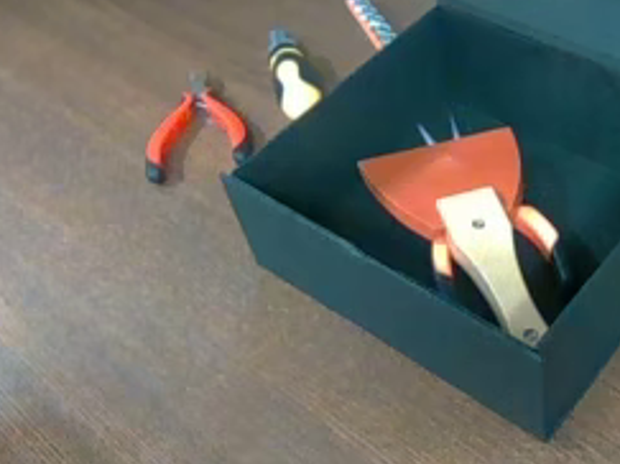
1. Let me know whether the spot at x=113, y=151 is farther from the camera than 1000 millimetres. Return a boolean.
False
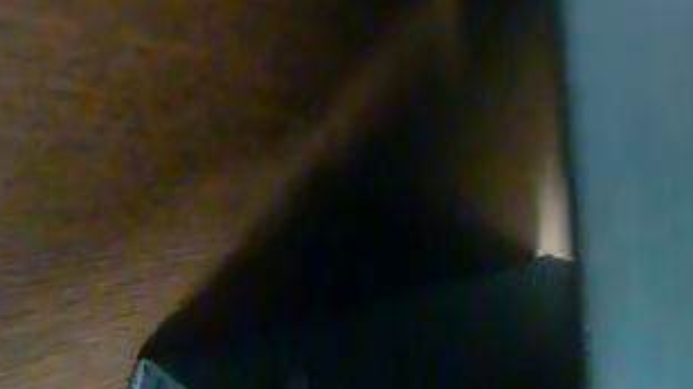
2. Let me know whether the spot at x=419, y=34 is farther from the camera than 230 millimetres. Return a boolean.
False
